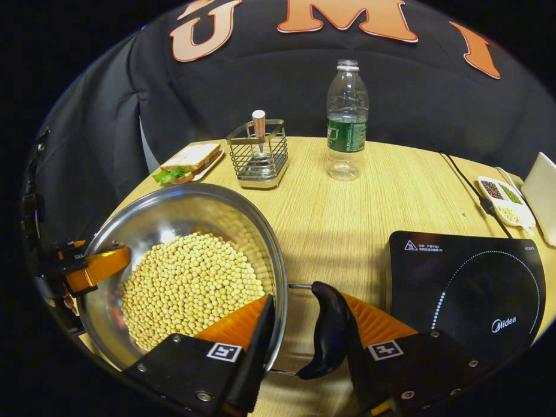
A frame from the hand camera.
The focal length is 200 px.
### checking depth order, the soybean-filled pot @ (199, 216) or the table @ (337, 216) nearer the camera? Tell me briefly.
The soybean-filled pot is nearer the lens.

### For this photo, is the spot at pixel (336, 92) or the spot at pixel (373, 279) closer to the camera? Tell me briefly.
I'd say the spot at pixel (373, 279).

### How big is the depth gap between the spot at pixel (406, 95) and the spot at pixel (206, 300) in mm? Tell me briefly.
That's about 176mm.

### Depth to the spot at pixel (300, 170), please. Report lengths in mm. Tell me briefly.
Maybe 388mm.

### I wonder if the spot at pixel (413, 282) is further away from the camera than the spot at pixel (362, 221). True or false?
false

### Judging from the image, how far is the soybean-filled pot @ (199, 216) from the spot at pixel (413, 282) in mm? Tell me briefly.
Roughly 253mm.

### The spot at pixel (373, 279) from the table @ (337, 216), distance in mm? Tell me briefly.
Around 125mm.

